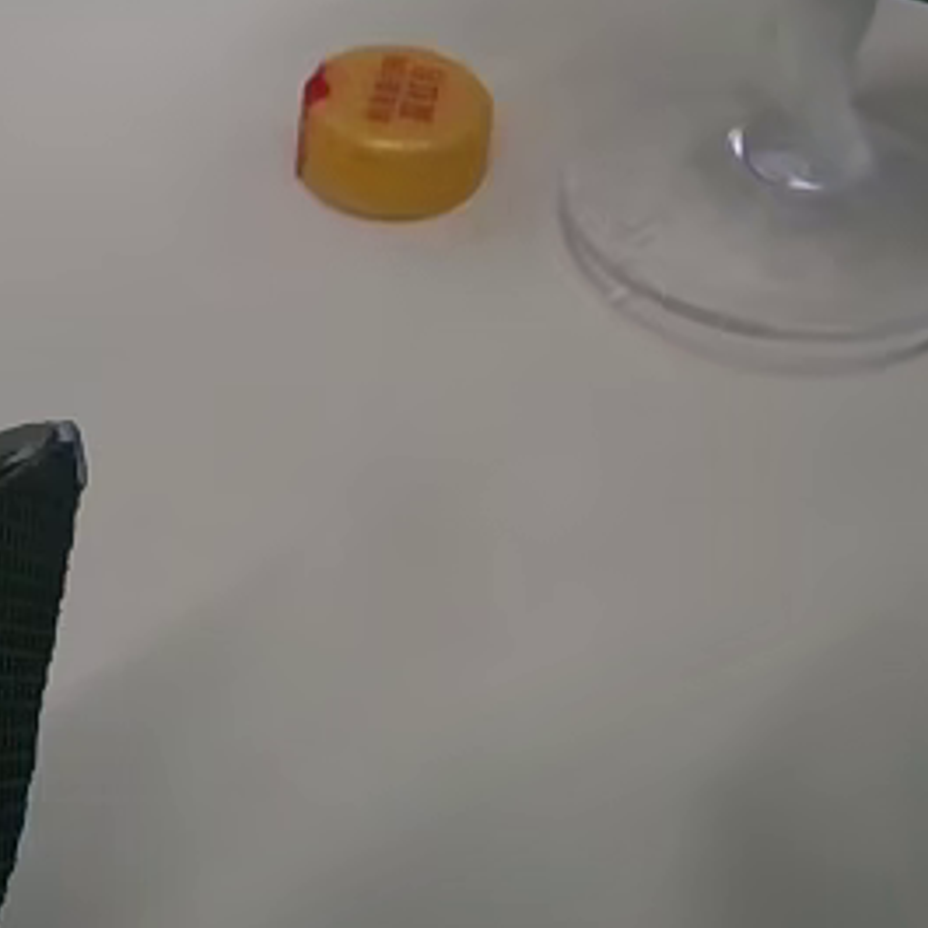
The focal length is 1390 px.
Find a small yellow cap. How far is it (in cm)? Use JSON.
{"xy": [393, 124], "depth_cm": 20.4}
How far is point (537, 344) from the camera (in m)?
0.195
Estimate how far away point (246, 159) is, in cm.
22.1
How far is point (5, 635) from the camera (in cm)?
8.6
